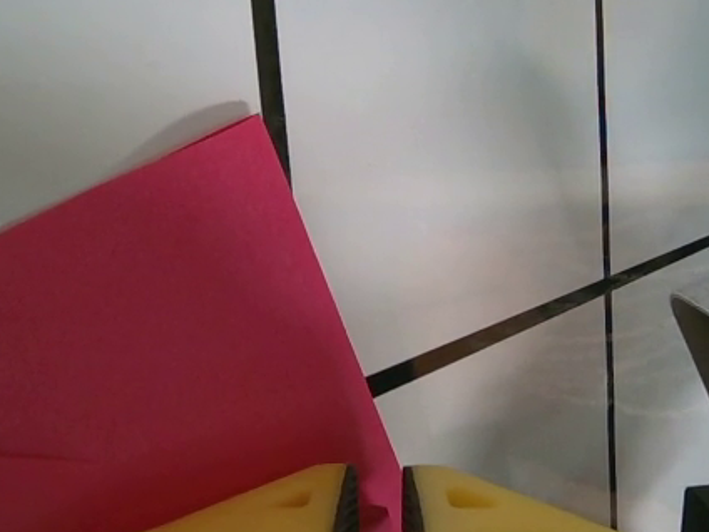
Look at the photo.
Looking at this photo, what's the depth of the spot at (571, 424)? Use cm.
15.5 cm.

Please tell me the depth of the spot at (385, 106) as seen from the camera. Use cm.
10.5 cm.

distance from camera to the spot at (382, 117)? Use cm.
10.5 cm.

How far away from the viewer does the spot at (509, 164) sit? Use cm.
13.1 cm.

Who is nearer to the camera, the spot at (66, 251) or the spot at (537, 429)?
The spot at (66, 251).

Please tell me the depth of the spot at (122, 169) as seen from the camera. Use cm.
7.6 cm.

